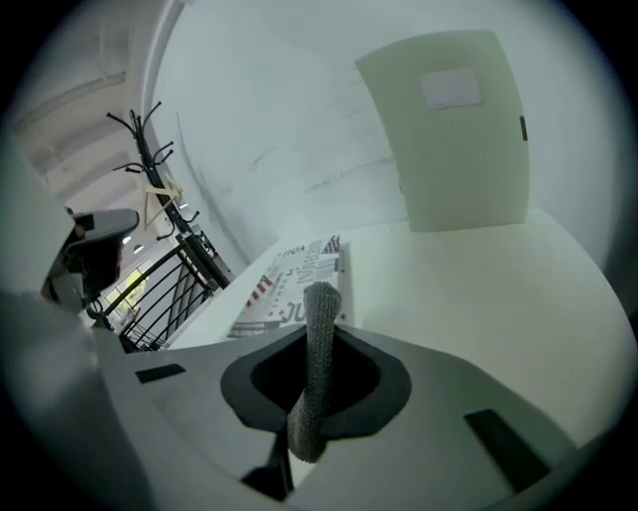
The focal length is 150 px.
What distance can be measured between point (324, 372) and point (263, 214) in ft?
1.867

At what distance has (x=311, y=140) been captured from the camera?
31.2 centimetres

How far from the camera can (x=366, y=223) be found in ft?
1.235

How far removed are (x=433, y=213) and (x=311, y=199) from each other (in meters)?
0.304

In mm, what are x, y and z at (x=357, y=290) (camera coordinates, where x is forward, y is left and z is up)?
(216, -56, -56)

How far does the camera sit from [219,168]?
52.1cm

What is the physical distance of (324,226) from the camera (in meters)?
0.449

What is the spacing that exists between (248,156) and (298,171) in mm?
205

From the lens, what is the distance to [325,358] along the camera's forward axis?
3.21 inches

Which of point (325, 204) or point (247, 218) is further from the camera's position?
point (247, 218)

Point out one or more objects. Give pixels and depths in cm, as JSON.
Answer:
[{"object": "grey knitted cloth", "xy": [315, 349], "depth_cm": 8.3}, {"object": "book", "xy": [294, 283], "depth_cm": 23.4}]

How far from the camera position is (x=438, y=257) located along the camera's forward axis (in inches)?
7.69

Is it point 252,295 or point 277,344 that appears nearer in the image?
point 277,344

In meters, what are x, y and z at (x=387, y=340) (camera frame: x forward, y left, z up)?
(0.077, -0.039, -0.051)

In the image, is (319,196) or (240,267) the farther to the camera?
(240,267)

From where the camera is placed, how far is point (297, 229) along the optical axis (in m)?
0.512

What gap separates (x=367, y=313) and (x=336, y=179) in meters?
0.308

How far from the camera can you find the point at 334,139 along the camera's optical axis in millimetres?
289
